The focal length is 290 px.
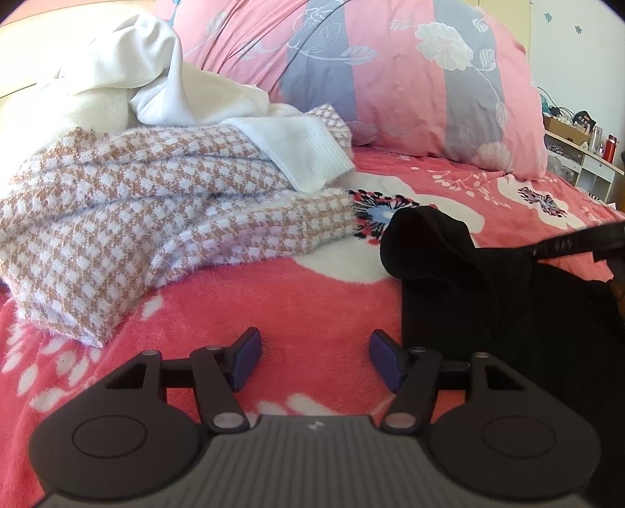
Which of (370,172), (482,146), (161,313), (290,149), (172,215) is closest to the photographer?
(161,313)

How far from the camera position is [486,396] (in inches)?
2.47

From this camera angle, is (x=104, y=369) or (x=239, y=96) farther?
(x=239, y=96)

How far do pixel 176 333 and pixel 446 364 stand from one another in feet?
0.451

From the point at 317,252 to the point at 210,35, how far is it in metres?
0.425

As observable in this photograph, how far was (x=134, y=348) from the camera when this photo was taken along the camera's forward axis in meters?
0.135

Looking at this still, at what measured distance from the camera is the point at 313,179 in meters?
0.267

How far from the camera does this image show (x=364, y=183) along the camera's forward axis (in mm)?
363

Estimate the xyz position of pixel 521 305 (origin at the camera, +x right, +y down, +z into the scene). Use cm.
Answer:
(14.9, 2.8, 17.2)

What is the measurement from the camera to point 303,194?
242 mm

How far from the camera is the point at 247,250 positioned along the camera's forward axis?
21.3cm

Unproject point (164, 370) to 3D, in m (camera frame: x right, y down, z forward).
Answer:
(-0.051, 0.035, 0.086)

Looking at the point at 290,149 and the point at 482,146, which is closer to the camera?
the point at 290,149

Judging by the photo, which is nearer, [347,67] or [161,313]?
[161,313]

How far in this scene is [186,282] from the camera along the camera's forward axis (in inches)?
7.40

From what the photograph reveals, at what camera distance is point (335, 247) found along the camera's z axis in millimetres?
241

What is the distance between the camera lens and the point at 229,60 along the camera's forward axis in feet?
1.252

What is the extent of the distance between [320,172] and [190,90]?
0.149m

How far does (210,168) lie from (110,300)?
120 millimetres

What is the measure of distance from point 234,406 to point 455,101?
1.854 feet

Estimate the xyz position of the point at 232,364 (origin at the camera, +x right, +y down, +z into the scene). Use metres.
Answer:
(-0.029, 0.034, 0.096)

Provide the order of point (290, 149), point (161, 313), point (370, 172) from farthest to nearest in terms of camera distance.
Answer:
1. point (370, 172)
2. point (290, 149)
3. point (161, 313)

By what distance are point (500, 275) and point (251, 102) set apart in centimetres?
30.0
